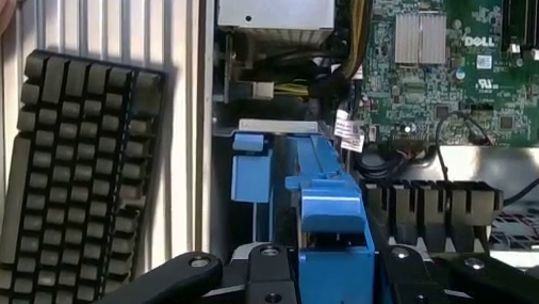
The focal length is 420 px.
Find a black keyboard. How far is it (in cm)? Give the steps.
Position in the image: (84, 150)
Opposite edges: (7, 195), (142, 215)
Size in the image = sqrt((142 - 7)^2 + (215 - 195)^2) = 136 px
True size ≈ 12.1 cm
Distance from the camera = focal length * true size / size in the image = 420 * 12.1 / 136 = 37.4 cm
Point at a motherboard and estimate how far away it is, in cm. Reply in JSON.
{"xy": [503, 15], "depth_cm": 37.0}
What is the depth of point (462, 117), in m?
0.38
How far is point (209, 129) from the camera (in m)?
0.22
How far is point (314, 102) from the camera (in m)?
0.33
